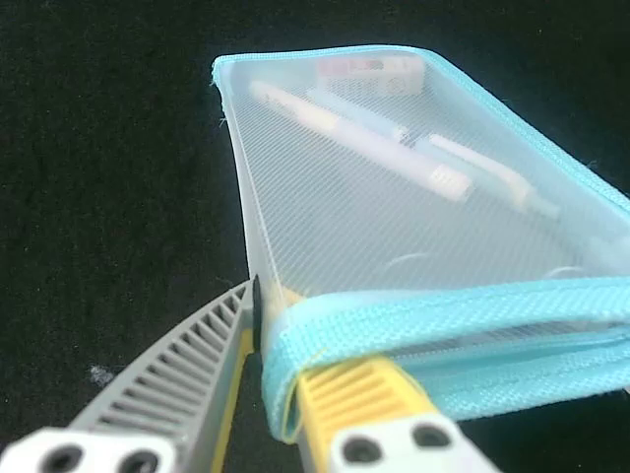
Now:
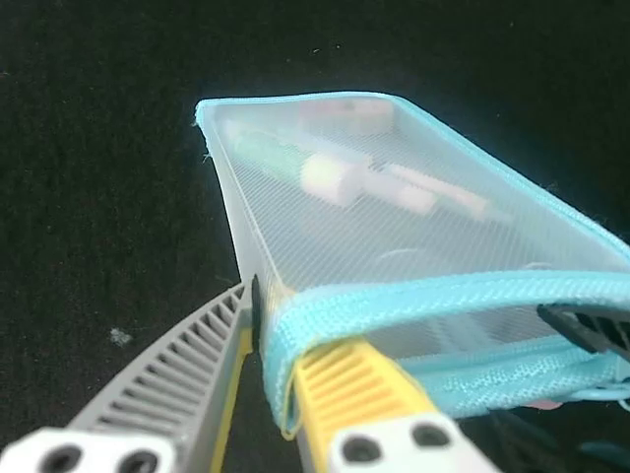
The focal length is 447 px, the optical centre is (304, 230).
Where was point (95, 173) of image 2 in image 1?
[80, 189]
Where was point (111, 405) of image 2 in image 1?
on the gripper
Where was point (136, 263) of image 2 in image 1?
[122, 290]
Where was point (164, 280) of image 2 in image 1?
[153, 310]
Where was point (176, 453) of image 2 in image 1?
on the gripper
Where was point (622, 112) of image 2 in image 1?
out of view
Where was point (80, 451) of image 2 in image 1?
on the gripper
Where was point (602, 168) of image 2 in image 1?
out of view
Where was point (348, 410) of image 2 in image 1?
on the gripper
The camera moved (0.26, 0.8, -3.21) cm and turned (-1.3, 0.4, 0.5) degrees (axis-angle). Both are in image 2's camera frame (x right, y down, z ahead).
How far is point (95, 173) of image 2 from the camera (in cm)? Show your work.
In image 1: (80, 189)
Lens distortion: small
Without the rotation = (80, 189) rotated by (1.3, -0.4, -0.5) degrees = (75, 181)
Shift in x = 75 - 95 = -20 px
Pixels from centre = 75 - 304 = -229 px
Depth = (focal length * move right - pixels from centre * move ahead) / shift = (447 * 0.26 - (-229) * (-3.21)) / (-20) = (116.22 - 735.09) / (-20) = -618.87 / (-20) = 30.9 cm
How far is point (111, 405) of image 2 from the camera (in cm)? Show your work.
In image 1: it moves with the camera, so can't triangulate
Depth ≈ 8.2 cm
